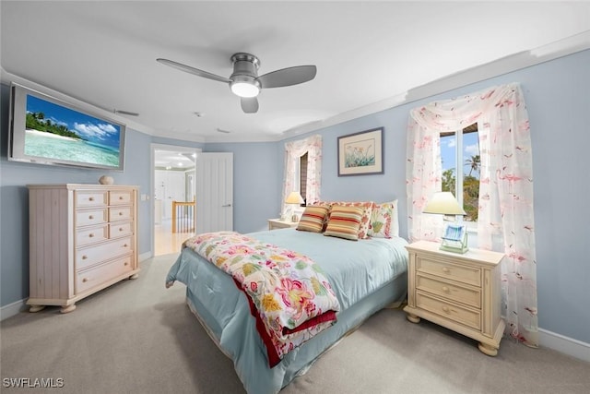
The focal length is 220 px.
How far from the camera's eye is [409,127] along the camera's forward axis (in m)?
2.66

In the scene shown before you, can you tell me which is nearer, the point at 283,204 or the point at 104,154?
the point at 104,154

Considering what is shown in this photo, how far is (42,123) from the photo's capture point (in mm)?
2389

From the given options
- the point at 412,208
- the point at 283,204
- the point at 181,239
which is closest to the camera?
the point at 412,208

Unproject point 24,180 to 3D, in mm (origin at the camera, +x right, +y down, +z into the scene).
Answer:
(-2878, -177, 2381)

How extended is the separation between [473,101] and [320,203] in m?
2.01

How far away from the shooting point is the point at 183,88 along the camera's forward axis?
258 centimetres

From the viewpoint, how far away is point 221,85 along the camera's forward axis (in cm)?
249

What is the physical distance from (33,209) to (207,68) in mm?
2351

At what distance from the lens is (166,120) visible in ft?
12.2

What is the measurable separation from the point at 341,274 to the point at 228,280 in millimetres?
842

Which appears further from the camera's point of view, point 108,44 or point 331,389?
point 108,44

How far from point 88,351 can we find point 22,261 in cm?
150

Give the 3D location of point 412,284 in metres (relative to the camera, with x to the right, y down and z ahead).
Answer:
(1.15, 0.86, 2.19)

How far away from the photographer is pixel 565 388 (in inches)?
56.9

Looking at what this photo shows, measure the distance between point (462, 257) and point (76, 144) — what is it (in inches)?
169

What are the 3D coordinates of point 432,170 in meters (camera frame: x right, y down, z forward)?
(1.53, -0.30, 2.49)

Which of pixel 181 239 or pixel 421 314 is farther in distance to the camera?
pixel 181 239

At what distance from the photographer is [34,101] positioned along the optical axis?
2.30m

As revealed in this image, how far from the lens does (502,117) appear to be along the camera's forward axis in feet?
6.56

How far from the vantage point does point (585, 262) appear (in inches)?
67.2

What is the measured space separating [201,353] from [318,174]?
2886mm

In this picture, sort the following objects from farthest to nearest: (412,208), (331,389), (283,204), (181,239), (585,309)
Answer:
(181,239) > (283,204) > (412,208) > (585,309) > (331,389)
